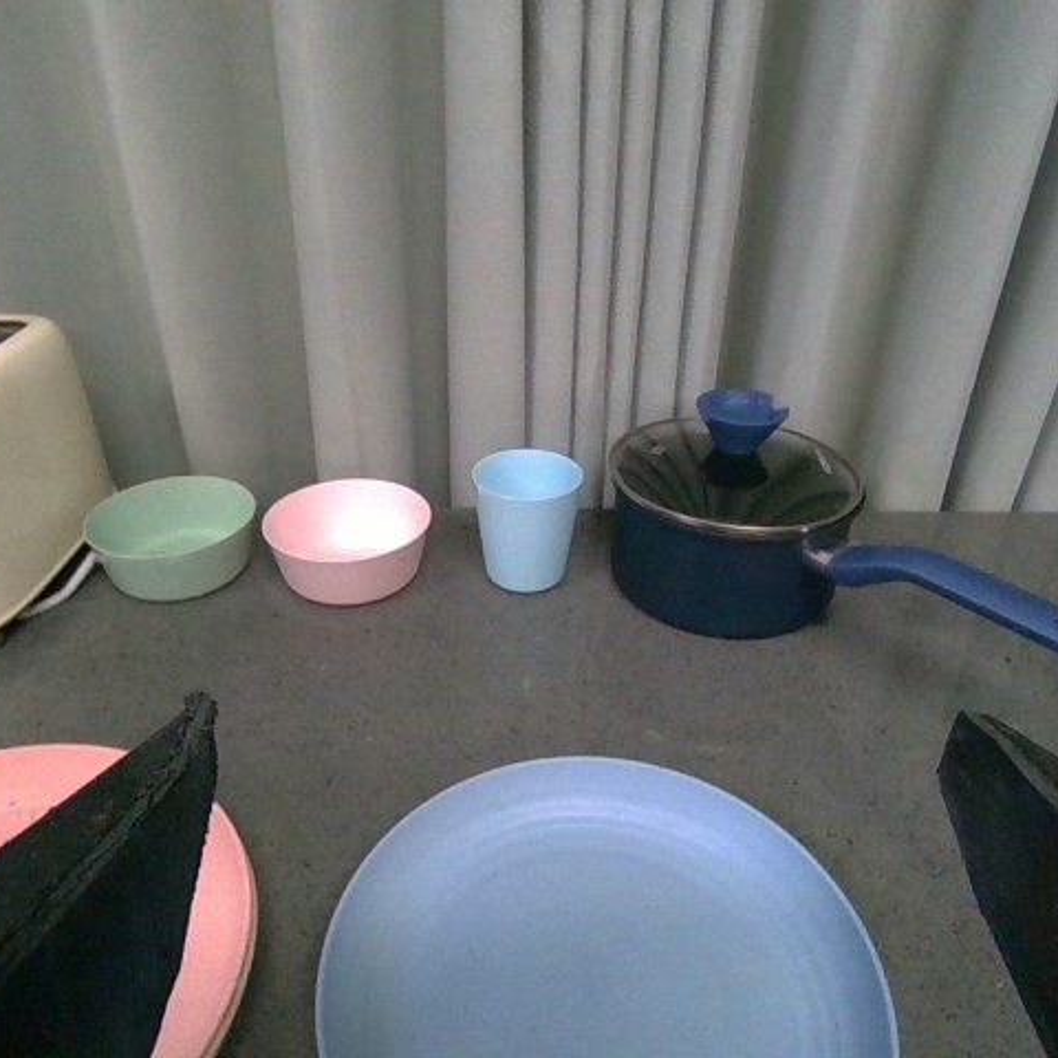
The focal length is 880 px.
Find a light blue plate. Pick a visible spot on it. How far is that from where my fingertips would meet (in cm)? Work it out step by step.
Where the fingertips would meet: pixel (570, 736), depth ≈ 10.0 cm
Light blue plate: pixel (567, 904), depth ≈ 39.3 cm
Ahead = object depth − fingertip depth = 39.3 − 10.0 = 29.3 cm
Right of the fingertips ≈ 2.2 cm
Down from the fingertips ≈ 14.2 cm
Distance = √(ahead² + right² + down²) = √(29.3² + 2.2² + 14.2²) = 32.6 cm
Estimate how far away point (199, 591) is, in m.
0.607
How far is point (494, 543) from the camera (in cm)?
60.7
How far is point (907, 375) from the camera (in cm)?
68.7
